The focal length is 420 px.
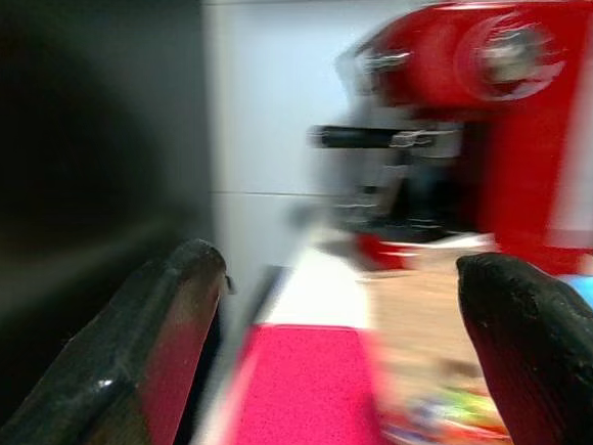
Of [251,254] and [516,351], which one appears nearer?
[516,351]

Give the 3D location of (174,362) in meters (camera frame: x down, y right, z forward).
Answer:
(0.024, -0.021, 0.071)

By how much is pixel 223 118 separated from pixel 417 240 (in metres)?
0.347

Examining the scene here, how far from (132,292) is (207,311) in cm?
2.4

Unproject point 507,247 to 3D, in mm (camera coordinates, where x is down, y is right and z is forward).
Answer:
(23, 200, 387)

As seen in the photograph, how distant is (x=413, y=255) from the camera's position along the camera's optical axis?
402 mm

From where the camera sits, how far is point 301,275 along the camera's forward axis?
441mm

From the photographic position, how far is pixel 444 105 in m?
0.372

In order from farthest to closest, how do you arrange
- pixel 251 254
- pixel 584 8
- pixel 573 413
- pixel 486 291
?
pixel 251 254 > pixel 584 8 > pixel 486 291 > pixel 573 413

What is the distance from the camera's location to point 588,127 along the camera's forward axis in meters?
0.351

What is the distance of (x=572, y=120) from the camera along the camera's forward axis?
0.351 metres

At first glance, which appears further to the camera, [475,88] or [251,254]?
[251,254]

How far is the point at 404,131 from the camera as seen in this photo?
437mm

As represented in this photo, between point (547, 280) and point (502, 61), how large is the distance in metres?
0.332

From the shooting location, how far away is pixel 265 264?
0.673m

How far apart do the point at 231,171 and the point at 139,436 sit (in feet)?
1.952

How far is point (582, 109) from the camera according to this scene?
0.348 metres
